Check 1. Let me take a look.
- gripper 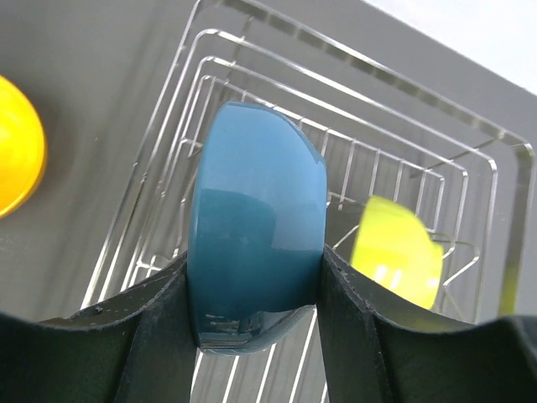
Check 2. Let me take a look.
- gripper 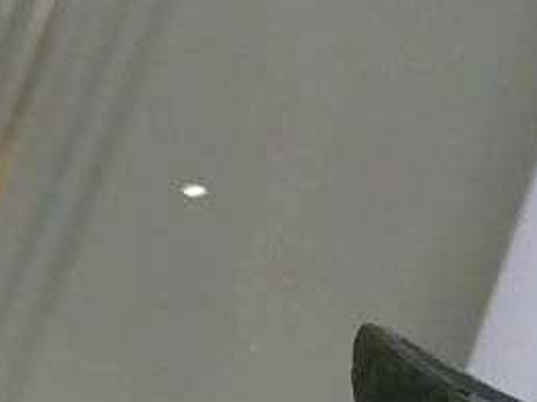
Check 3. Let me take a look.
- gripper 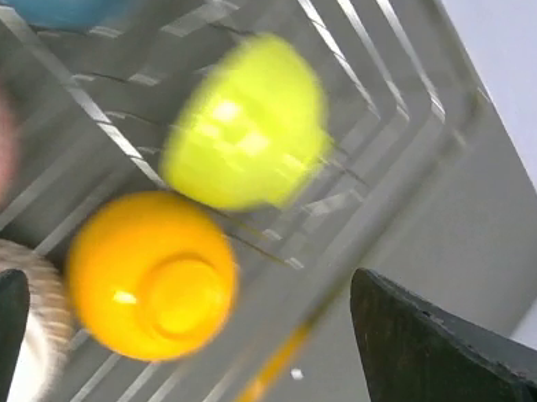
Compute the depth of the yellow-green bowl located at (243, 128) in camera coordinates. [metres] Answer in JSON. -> {"answer_m": 0.287}
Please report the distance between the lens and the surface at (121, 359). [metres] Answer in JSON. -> {"answer_m": 0.381}
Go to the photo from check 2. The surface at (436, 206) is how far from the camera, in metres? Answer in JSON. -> {"answer_m": 0.531}
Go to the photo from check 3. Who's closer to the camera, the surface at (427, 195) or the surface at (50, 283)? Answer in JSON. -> {"answer": "surface at (50, 283)"}
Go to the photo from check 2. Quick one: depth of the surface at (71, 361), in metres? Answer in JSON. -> {"answer_m": 0.401}
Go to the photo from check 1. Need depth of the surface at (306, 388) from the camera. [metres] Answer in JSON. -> {"answer_m": 0.313}
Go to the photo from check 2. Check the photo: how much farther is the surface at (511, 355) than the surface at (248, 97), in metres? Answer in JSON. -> {"answer_m": 0.118}
